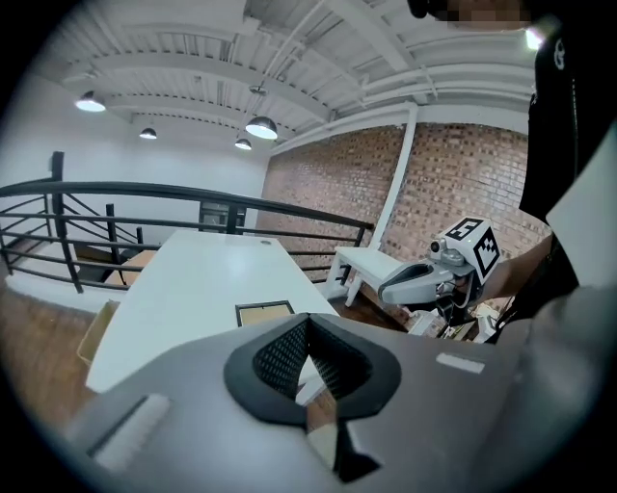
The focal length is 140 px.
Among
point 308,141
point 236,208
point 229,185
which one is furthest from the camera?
point 229,185

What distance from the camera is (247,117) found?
121.42 inches

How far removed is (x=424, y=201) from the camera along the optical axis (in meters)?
1.257

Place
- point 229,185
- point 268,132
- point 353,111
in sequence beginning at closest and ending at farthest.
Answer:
point 268,132 → point 353,111 → point 229,185

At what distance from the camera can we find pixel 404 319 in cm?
136.1

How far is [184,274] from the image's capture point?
0.378m

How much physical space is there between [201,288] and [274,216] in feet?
14.614

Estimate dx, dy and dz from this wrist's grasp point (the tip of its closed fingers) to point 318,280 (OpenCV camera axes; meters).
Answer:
(0.104, 0.372, 1.500)

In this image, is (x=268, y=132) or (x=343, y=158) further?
(x=343, y=158)

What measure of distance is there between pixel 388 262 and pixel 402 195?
2.875 ft

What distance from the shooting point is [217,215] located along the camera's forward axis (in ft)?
18.105

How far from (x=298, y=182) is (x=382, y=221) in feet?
8.286

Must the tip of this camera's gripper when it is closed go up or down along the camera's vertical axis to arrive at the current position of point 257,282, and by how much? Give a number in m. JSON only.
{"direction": "down", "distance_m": 0.082}

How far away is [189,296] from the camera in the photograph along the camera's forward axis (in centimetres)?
31.6

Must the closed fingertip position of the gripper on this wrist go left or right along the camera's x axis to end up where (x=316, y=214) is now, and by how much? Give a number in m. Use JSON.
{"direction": "right", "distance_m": 0.061}

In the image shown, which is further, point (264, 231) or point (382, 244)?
point (382, 244)

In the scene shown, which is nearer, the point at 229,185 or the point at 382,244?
the point at 382,244

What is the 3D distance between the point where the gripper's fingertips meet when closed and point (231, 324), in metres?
0.296

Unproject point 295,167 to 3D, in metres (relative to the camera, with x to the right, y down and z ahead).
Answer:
(-0.356, -2.057, 3.624)

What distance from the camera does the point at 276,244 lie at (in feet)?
2.800

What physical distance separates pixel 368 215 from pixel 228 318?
191.9 cm

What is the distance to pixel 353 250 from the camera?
117.7 cm

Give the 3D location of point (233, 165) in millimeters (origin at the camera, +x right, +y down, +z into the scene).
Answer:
(-2772, -2905, 4642)

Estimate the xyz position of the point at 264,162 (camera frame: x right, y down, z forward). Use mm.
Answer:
(-1754, -3240, 5206)

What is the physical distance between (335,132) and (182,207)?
497.8 centimetres

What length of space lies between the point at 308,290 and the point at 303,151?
378.1cm

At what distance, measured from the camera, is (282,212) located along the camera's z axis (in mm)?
1074
